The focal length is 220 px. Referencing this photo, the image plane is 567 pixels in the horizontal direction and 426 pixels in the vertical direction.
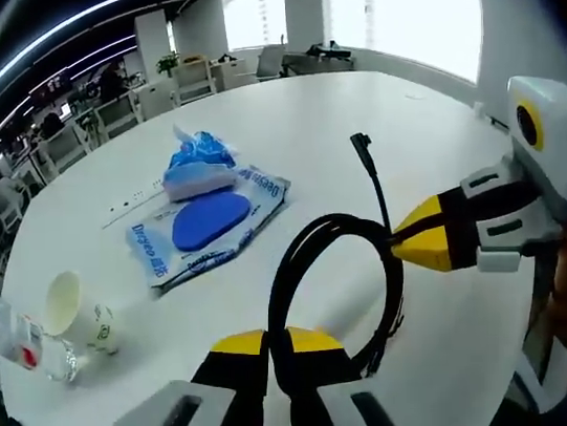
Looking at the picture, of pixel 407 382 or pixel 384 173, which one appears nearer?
pixel 407 382

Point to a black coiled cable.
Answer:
(290, 259)

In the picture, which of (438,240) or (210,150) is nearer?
(438,240)

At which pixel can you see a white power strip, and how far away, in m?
[137,204], 0.334 m

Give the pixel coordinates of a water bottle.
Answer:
(2, 333)

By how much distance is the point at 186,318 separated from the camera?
192mm

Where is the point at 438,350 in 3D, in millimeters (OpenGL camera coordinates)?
(155, -132, -146)

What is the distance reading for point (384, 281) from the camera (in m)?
0.212

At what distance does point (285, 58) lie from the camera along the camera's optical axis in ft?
7.257

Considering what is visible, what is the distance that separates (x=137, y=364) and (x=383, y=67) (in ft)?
7.973

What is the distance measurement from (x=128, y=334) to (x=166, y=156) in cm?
39.8

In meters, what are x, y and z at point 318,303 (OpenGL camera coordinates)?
(0.034, -0.088, -0.201)

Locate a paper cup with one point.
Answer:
[75,312]

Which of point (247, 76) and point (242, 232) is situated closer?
point (242, 232)

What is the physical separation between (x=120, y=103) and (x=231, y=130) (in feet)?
8.077

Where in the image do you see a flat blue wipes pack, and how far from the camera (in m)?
[165,258], 0.233 m

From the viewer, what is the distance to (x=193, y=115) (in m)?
0.663

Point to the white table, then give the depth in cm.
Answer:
(370, 107), 63.5 cm

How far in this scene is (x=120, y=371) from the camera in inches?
5.45

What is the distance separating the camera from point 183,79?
2352mm

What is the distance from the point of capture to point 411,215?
0.158 meters

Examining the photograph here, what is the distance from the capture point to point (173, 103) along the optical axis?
2630 millimetres

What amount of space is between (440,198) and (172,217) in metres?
0.315
